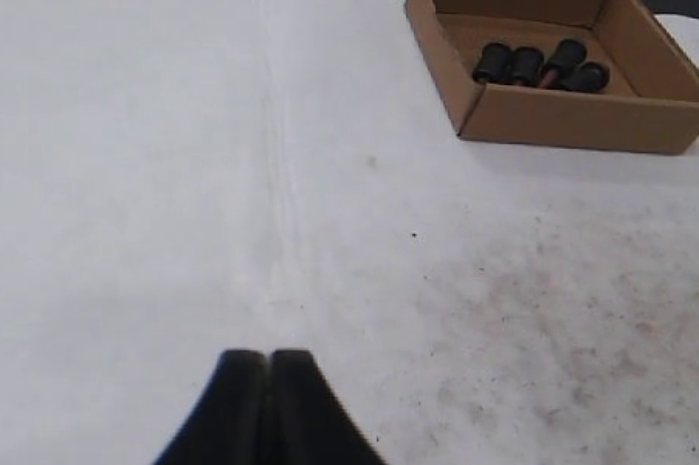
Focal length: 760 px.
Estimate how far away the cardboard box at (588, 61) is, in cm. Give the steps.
Physical span ≈ 17.5 cm
Edges: (420, 45), (698, 72)
Apparent span = √((698 - 420)² + (72 - 45)²) = 279 px
Depth = focal length × physical span / apparent span = 760 × 17.5 / 279 = 47.7 cm
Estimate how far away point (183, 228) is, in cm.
36.3
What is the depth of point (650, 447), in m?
0.322
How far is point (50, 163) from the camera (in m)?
0.379
